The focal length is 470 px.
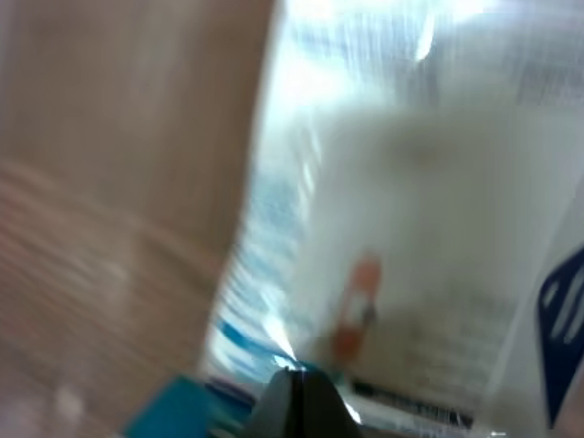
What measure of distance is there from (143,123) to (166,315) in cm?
6.9

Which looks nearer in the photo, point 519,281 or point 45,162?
point 519,281

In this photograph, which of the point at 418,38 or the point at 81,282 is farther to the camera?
the point at 81,282

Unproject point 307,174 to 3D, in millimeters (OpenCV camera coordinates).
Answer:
(4, -12, 122)

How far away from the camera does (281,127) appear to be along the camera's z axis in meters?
0.126

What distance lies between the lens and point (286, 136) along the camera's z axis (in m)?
0.125

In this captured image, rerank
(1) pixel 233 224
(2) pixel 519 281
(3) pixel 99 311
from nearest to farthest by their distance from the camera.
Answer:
1. (2) pixel 519 281
2. (1) pixel 233 224
3. (3) pixel 99 311

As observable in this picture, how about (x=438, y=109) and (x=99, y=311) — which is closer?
(x=438, y=109)

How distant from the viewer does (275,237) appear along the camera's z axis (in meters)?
0.119

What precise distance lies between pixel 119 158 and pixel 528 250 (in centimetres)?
13.5

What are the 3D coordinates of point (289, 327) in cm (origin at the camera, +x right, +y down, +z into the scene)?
(-0.1, 2.6, 11.4)

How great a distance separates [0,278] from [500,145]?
191 mm

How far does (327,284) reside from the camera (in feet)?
0.378

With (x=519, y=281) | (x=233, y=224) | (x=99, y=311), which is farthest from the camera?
(x=99, y=311)

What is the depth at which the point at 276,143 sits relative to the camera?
0.125 metres

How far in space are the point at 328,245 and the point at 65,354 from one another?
0.127 meters

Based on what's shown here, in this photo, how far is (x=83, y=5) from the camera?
169mm

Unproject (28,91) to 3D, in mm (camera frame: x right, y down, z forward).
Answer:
(-101, -49, 179)

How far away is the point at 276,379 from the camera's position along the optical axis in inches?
3.34

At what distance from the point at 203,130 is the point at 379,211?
0.232ft

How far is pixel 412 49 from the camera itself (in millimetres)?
124

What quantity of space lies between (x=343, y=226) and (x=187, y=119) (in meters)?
0.073

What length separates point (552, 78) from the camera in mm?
118
